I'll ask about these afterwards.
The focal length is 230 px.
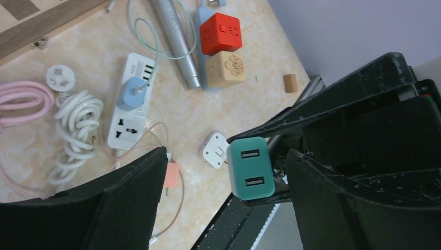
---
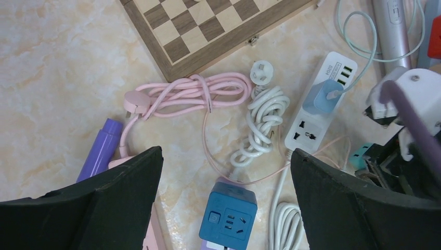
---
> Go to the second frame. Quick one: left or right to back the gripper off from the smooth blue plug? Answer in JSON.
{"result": "left"}
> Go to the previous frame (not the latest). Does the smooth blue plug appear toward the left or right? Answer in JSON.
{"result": "left"}
